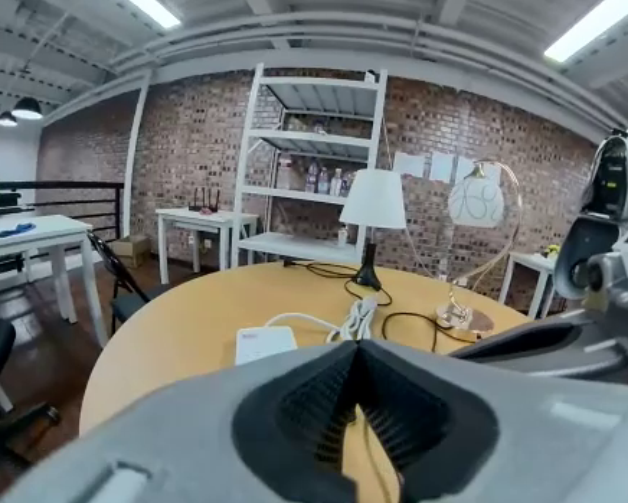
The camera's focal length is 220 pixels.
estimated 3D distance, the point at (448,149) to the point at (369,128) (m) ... 0.83
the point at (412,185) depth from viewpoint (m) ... 1.90
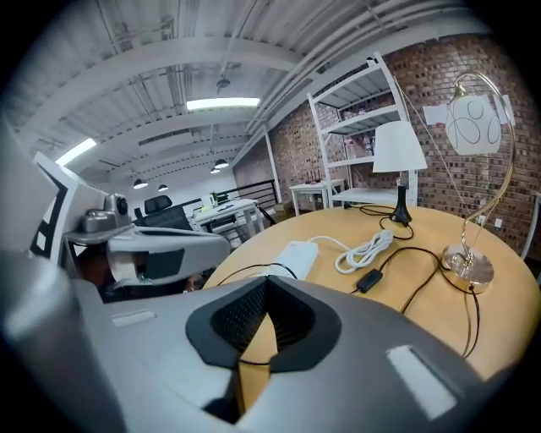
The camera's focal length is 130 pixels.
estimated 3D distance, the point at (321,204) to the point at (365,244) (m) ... 2.41
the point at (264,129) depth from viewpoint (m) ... 3.21
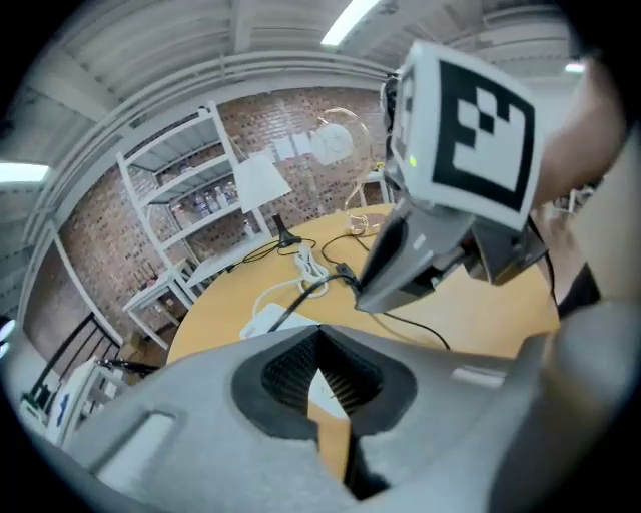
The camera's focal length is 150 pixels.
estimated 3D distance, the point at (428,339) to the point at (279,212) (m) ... 2.06
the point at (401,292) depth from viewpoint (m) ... 0.10
